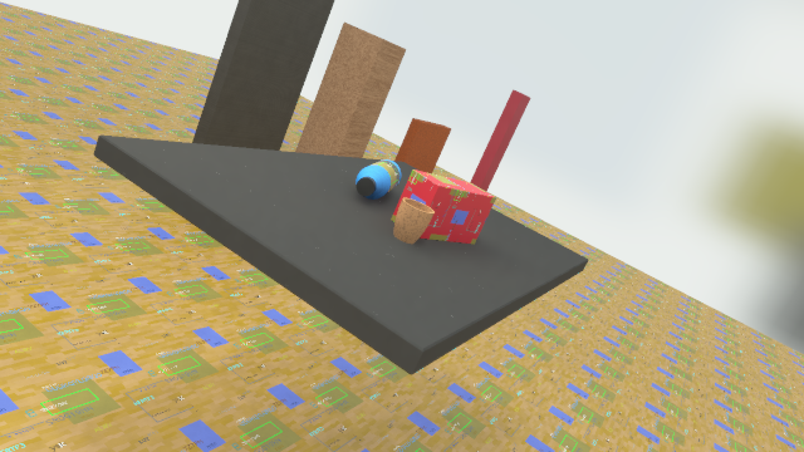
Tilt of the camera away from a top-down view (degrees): 75°
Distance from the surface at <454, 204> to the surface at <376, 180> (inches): 5.3 inches
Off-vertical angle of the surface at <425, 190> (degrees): 0°
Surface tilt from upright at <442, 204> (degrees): 0°
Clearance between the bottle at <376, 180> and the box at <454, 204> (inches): 1.8 inches
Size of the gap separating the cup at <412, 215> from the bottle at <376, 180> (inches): 3.5 inches
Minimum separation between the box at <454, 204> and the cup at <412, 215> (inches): 0.3 inches
